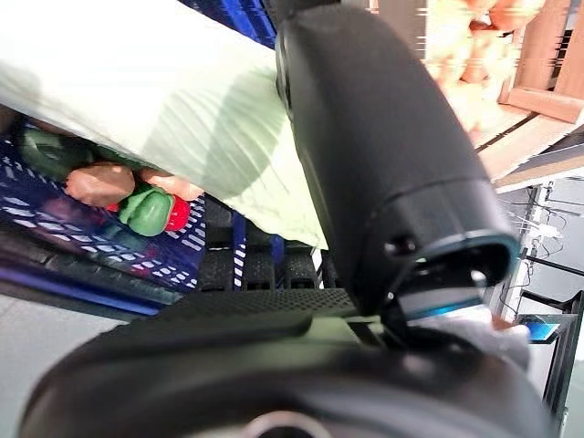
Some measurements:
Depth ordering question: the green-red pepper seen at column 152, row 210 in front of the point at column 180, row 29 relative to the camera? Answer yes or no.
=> No.
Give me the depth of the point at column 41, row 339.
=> 0.492 m.
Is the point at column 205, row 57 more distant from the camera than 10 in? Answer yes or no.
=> No.
